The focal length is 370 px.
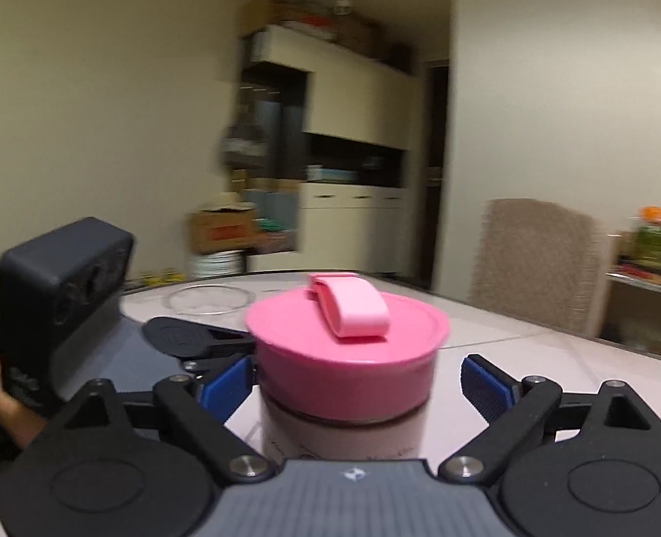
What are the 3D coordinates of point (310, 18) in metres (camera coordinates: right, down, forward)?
(-0.176, -1.799, 2.205)

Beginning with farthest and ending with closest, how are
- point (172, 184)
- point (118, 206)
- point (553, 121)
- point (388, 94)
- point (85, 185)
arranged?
point (388, 94)
point (172, 184)
point (118, 206)
point (85, 185)
point (553, 121)

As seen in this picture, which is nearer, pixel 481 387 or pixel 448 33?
pixel 481 387

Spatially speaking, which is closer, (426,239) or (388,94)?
(388,94)

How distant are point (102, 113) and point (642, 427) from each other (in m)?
2.464

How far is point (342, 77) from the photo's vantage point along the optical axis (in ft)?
8.200

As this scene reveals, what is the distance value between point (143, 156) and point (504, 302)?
7.056 feet

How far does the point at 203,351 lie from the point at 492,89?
4.916 ft

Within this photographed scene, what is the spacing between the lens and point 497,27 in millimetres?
1181

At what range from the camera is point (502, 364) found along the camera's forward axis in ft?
1.359

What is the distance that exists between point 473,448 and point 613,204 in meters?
1.328

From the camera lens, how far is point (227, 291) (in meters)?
0.651

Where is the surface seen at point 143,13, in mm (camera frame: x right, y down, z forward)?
(-1243, -1636, 1721)

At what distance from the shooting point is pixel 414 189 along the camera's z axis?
326.0 cm

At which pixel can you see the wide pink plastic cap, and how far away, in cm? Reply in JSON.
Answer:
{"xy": [350, 349], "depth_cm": 13.5}

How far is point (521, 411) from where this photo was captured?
0.248 feet

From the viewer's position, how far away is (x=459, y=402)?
0.338 m

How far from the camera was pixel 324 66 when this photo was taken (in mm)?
2374
